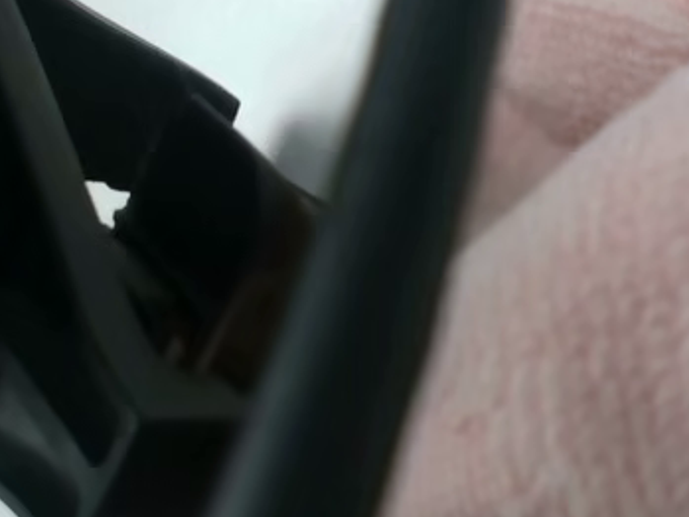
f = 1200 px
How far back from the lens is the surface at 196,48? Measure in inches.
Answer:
9.9
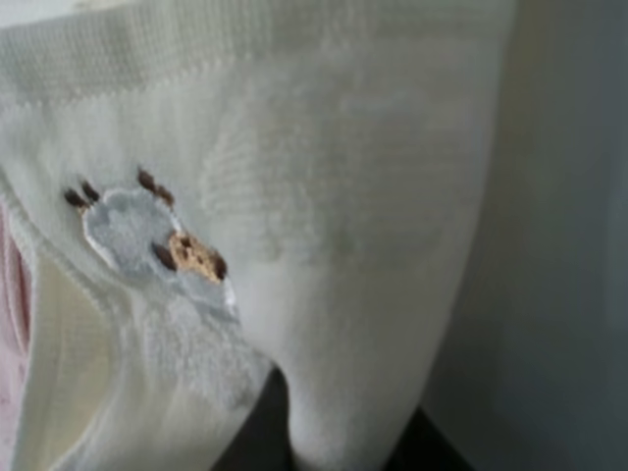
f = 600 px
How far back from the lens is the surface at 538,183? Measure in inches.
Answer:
3.8
